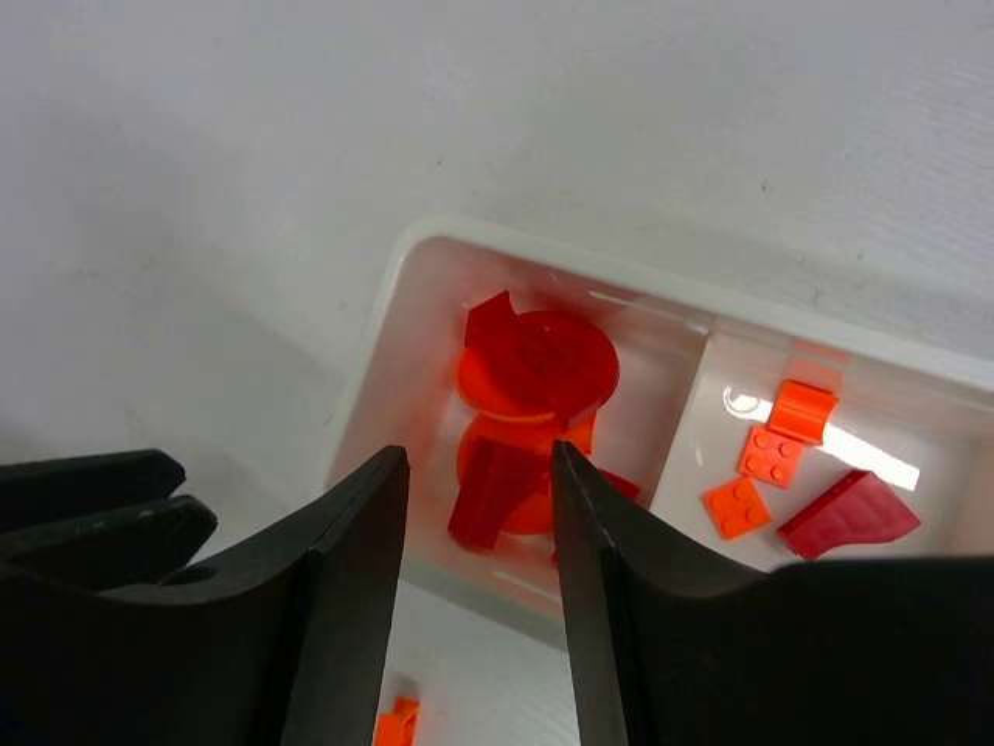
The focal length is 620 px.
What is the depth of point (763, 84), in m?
0.21
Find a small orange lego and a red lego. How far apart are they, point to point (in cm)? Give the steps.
Small orange lego: pixel (736, 508), depth ≈ 19.6 cm
Red lego: pixel (505, 474), depth ≈ 18.8 cm
Offset in the image plane ≈ 7.5 cm
Depth offset = 19.6 - 18.8 = 0.8 cm
Total distance = √(offset in the image plane² + depth offset²) = √(7.5² + 0.8²) = 7.5 cm
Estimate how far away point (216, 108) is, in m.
0.27
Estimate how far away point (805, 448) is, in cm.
19.5
